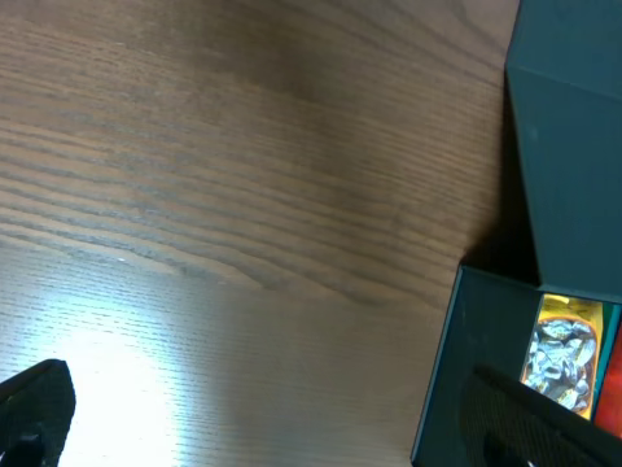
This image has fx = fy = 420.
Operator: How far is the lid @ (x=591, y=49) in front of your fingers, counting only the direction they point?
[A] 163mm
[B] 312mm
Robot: [B] 312mm
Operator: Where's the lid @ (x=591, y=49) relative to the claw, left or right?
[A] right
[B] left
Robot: [A] right
